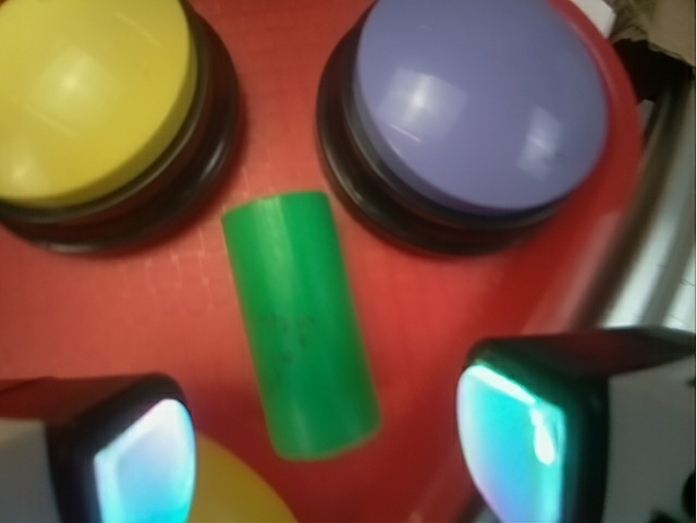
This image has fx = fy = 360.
depth to the surface at (325, 292) = 0.085m
less depth (the surface at (620, 29) vs the surface at (243, 64)) = The surface at (243, 64)
the surface at (631, 71) z distance from camera = 0.137m
